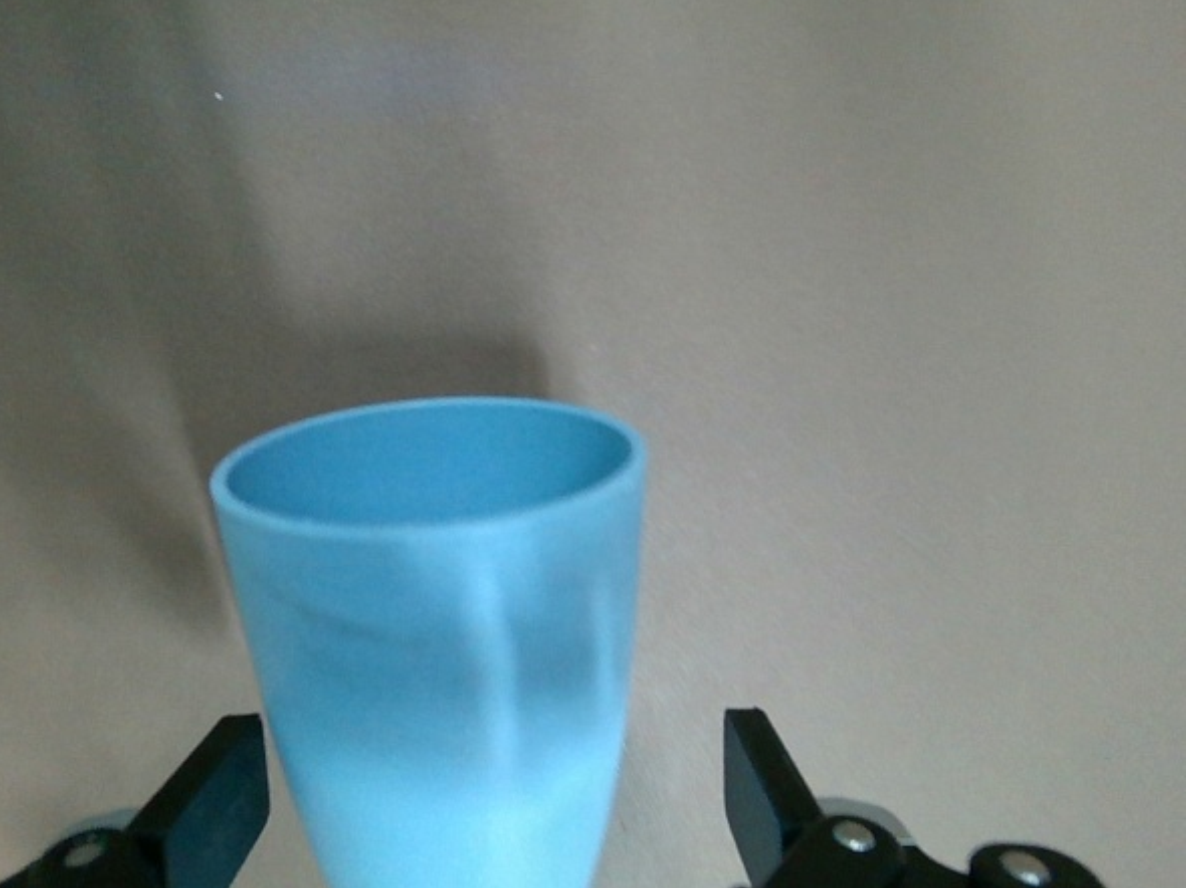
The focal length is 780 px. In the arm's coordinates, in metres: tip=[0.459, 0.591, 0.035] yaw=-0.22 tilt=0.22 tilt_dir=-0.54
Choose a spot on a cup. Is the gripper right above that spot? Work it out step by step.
Cup: pixel (433, 619)
Spot straight below the gripper: (496, 724)
Offset right in the picture: about -0.015 m
Offset up in the picture: about 0.041 m
Picture right, in the arm's axes = (cos(yaw), sin(yaw)) = (cos(-0.22), sin(-0.22)) = (0.976, -0.218)
Picture up, in the arm's axes = (-sin(yaw), cos(yaw)) = (0.218, 0.976)
Move = offset right * picture right + offset up * picture up = -0.015 * (0.976, -0.218) + 0.041 * (0.218, 0.976) = (-0.006, 0.043) m
New position = tip + move = (0.459, 0.591) + (-0.006, 0.043) = (0.453, 0.634) m
Length of the move = sqrt((-0.006)^2 + 0.043^2) = 0.043 m
Lined up (within 0.02 m)? 0.043 >= 0.02, so no
